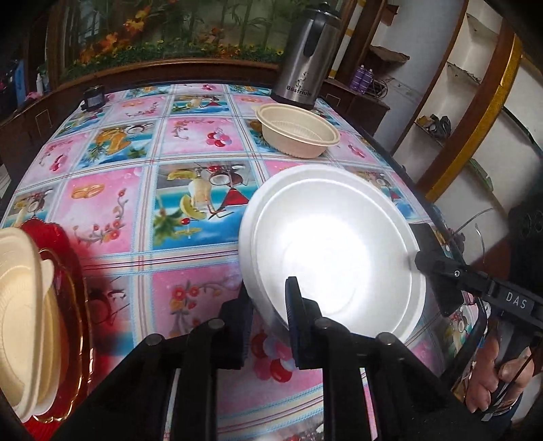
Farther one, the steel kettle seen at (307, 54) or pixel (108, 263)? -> the steel kettle seen at (307, 54)
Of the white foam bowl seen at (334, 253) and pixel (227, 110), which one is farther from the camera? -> pixel (227, 110)
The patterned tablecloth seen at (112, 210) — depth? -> ~182 millimetres
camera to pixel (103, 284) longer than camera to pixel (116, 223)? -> nope
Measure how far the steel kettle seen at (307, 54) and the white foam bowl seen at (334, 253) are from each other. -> ~460 millimetres
